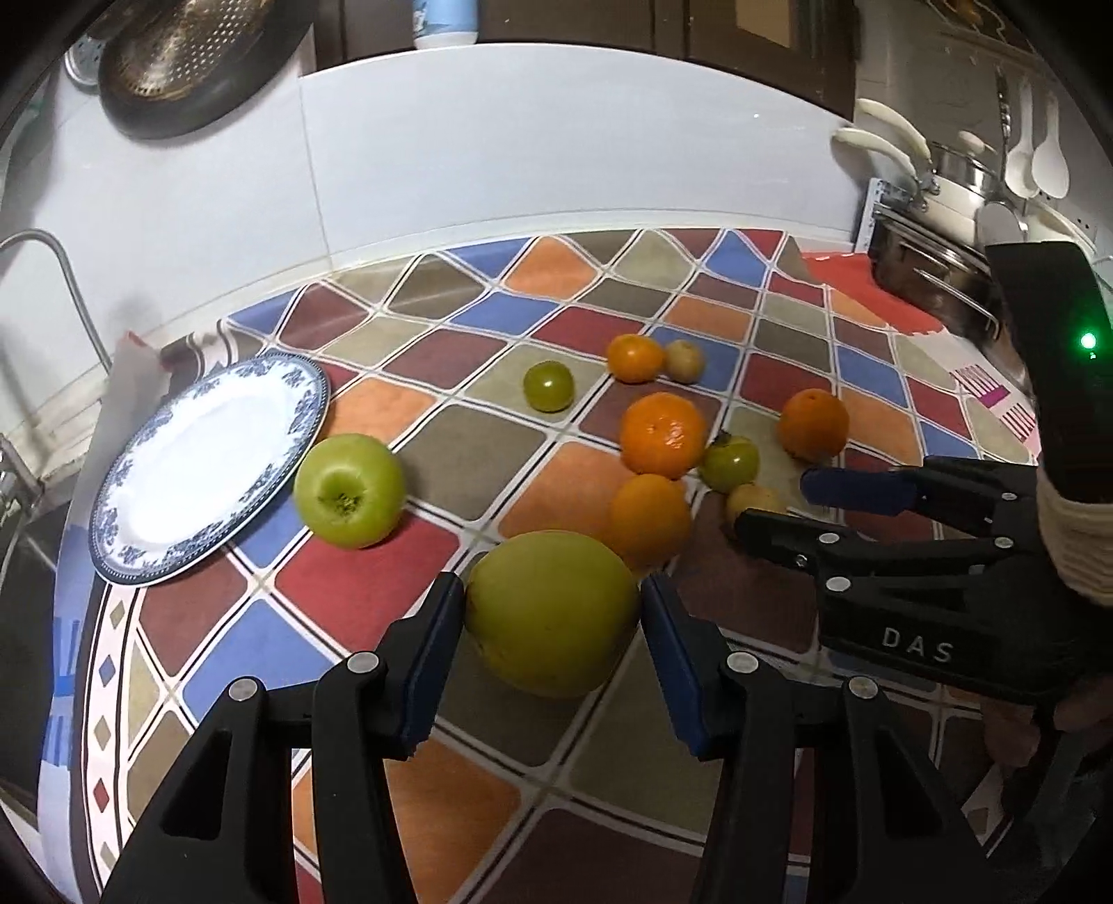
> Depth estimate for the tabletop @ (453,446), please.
about 21.9 cm
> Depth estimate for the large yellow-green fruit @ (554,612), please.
about 9.6 cm
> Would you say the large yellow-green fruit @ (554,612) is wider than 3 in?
no
